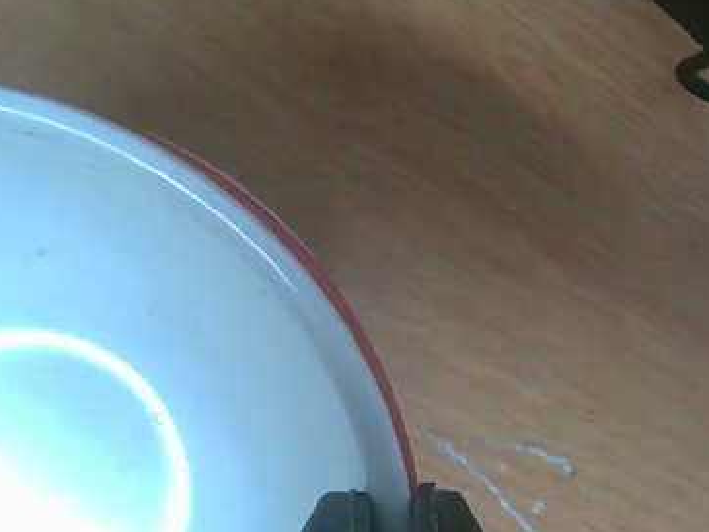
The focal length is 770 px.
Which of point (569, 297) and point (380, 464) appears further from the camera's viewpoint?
point (569, 297)

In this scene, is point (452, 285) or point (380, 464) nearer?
point (380, 464)

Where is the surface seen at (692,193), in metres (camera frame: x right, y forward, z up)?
(0.087, 0.193, 0.019)

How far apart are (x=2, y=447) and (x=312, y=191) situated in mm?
84

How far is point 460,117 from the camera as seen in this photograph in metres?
0.180

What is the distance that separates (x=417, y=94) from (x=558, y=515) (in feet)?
0.388

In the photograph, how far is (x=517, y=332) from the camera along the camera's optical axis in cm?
19.3

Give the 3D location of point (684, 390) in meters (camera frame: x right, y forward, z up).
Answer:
(0.090, 0.204, -0.034)

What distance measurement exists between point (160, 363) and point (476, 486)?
10.6 centimetres

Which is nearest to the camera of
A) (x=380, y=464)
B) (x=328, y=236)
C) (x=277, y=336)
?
(x=380, y=464)

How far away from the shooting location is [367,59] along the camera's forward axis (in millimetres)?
175

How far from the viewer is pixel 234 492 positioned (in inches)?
4.98

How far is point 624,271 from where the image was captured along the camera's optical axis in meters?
0.194

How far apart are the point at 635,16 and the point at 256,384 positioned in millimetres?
130

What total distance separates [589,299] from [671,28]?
70 mm

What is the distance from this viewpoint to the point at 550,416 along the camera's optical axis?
0.654 ft

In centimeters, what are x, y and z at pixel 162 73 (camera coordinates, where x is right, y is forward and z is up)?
(-4.2, 16.9, 4.2)

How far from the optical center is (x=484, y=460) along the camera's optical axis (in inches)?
7.84

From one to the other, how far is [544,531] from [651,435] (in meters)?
0.039

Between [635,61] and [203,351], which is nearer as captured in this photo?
[203,351]

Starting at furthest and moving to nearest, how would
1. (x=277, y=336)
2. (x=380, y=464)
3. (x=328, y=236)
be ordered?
(x=328, y=236) → (x=277, y=336) → (x=380, y=464)

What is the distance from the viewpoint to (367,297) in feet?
0.609

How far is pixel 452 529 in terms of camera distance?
7.8 centimetres
